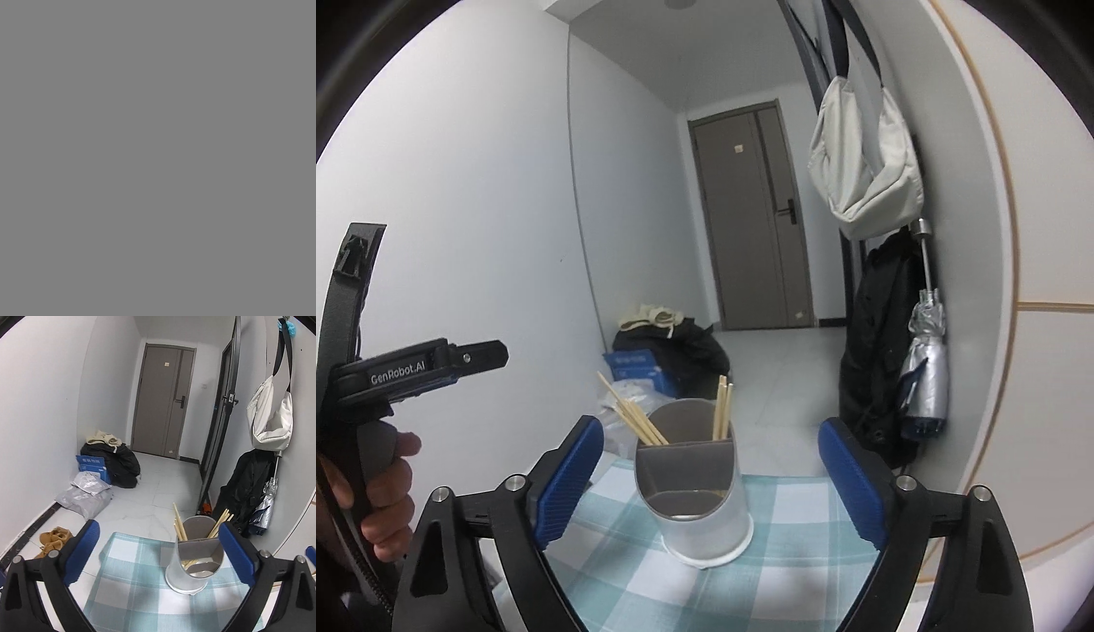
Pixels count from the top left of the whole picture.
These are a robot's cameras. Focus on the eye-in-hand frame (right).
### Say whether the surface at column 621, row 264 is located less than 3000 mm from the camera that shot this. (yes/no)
Yes

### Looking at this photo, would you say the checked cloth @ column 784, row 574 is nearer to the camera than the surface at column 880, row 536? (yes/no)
No

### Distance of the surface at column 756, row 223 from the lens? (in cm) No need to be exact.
240

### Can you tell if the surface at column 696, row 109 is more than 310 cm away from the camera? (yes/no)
No

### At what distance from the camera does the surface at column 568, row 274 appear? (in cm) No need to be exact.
125

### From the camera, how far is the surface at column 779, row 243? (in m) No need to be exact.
2.38

